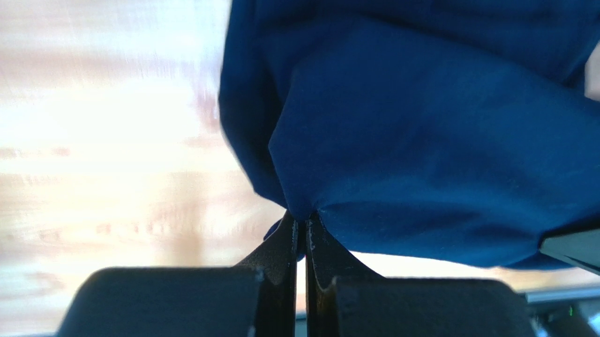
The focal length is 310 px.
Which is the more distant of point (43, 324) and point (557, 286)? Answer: Point (557, 286), by depth.
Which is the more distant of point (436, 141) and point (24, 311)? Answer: Point (24, 311), by depth.
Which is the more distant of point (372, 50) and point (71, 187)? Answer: Point (71, 187), by depth.
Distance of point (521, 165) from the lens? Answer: That's 20.3 centimetres.
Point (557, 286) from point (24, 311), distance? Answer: Just about 69.8 centimetres.
